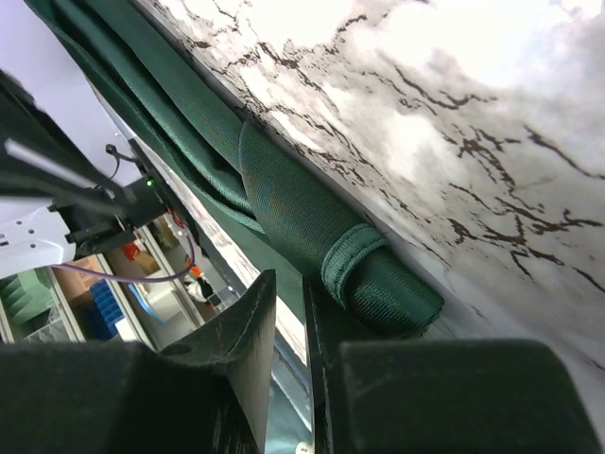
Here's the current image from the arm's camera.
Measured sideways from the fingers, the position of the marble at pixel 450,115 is 1.1 inches to the right.
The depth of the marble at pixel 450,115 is 2.3 inches.
